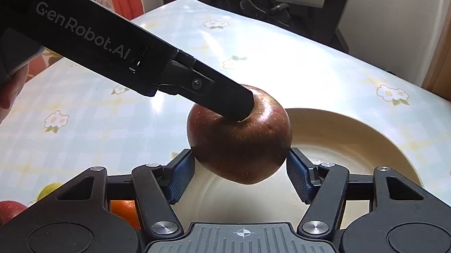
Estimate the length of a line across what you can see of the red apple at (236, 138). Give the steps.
True size ≈ 5.1 cm
Opposite edges: (194, 155), (289, 119)
Size in pixels = sqrt((289 - 194)^2 + (155 - 119)^2) = 102 px
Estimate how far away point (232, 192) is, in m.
0.195
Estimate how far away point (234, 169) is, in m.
0.120
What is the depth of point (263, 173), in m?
0.124
